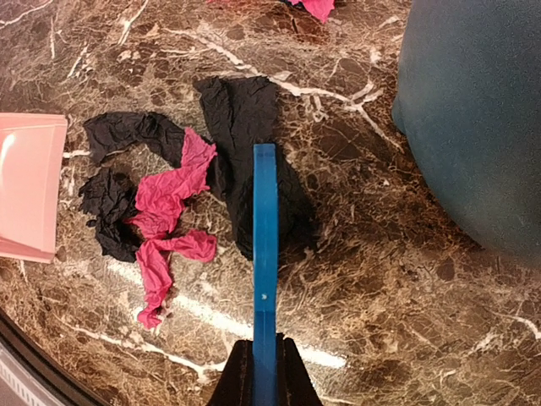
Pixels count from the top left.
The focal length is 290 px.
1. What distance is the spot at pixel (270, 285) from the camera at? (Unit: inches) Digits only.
4
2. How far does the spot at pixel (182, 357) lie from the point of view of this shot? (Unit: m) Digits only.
0.21
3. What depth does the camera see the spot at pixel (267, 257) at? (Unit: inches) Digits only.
4
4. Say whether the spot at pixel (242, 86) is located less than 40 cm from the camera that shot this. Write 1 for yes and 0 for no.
1
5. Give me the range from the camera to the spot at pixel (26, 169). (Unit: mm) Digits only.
241
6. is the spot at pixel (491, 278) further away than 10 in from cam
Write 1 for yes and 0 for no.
0
